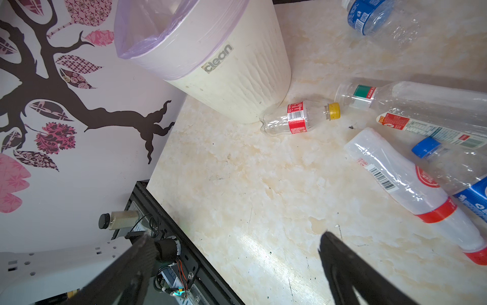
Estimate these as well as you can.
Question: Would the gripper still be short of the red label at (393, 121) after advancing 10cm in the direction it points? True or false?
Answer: True.

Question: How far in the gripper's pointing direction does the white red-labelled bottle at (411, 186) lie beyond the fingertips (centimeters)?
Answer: 12.7cm forward.

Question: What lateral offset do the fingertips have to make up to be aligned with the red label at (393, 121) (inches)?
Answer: About 10.4in right, I think.

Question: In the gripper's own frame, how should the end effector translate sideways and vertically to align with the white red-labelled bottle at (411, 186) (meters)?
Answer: Shift 0.251m right and 0.072m down.

